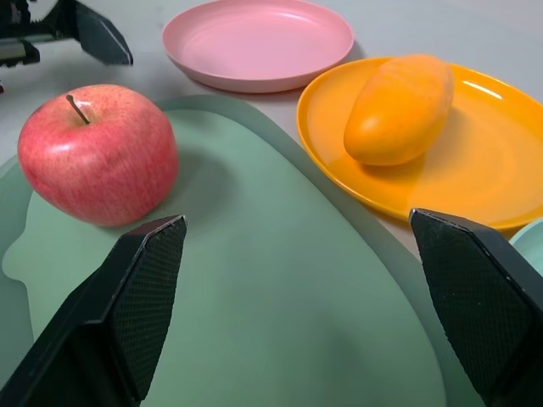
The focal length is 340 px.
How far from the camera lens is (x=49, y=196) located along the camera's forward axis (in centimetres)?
16.4

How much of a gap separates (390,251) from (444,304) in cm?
11.2

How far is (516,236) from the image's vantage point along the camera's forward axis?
0.171 m

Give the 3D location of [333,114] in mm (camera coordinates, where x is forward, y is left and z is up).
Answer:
(268, -54, 71)

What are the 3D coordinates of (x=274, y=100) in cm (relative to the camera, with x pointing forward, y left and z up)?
(29.2, -0.6, 9.0)

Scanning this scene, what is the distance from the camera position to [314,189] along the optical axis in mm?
223

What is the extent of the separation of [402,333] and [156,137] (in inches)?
6.28

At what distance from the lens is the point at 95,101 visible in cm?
17.7

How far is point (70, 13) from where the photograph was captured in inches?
8.42

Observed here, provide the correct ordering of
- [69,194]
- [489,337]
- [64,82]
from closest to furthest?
[489,337] → [69,194] → [64,82]

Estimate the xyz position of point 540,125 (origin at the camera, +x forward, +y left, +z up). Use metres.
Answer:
(0.258, -0.213, 0.061)

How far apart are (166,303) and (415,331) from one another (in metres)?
0.129

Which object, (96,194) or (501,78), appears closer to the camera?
(96,194)

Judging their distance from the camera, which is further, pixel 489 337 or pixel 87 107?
pixel 87 107

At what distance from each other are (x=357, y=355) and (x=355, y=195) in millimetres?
90

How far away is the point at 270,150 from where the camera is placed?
248 millimetres

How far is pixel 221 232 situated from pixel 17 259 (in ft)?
0.385

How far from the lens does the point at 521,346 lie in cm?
5.9

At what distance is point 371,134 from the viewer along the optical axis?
0.199 metres

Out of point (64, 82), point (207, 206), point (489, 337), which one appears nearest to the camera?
point (489, 337)

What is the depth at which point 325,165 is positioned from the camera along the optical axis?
0.228m

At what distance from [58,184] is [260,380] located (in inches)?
5.14
